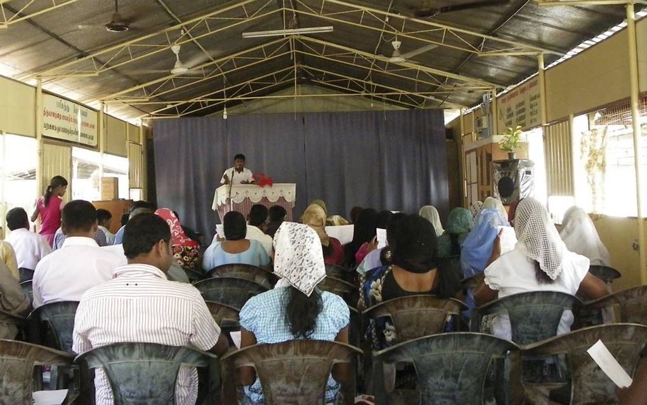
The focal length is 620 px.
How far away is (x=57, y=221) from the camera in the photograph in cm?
691

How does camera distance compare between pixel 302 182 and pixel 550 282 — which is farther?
pixel 302 182

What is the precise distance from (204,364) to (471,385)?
88cm

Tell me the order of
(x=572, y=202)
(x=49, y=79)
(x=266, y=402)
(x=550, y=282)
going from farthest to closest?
(x=49, y=79) > (x=572, y=202) > (x=550, y=282) > (x=266, y=402)

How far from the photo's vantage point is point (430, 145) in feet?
43.2

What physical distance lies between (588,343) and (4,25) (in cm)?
687

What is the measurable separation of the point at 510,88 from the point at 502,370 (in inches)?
366

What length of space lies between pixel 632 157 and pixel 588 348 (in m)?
4.77

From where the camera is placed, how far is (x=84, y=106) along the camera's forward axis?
11.1 m

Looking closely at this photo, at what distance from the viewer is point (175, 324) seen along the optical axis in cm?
208

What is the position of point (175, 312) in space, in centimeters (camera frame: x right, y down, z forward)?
(-50, 37, 208)

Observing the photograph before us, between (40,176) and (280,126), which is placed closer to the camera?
(40,176)

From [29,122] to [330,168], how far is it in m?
6.25

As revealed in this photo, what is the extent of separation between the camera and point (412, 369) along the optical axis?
2.61 meters

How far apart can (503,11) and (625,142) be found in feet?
7.95

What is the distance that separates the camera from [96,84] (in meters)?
10.8

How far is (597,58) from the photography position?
6973mm

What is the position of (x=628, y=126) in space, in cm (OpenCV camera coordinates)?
(315, -78, 637)

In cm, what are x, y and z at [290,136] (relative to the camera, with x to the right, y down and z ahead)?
(-70, -142, 1324)

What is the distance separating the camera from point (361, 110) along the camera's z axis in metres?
16.5

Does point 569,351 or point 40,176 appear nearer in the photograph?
point 569,351

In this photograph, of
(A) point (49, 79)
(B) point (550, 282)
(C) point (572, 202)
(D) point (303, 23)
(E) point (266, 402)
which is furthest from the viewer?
(D) point (303, 23)

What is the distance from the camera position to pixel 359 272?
4.05 m
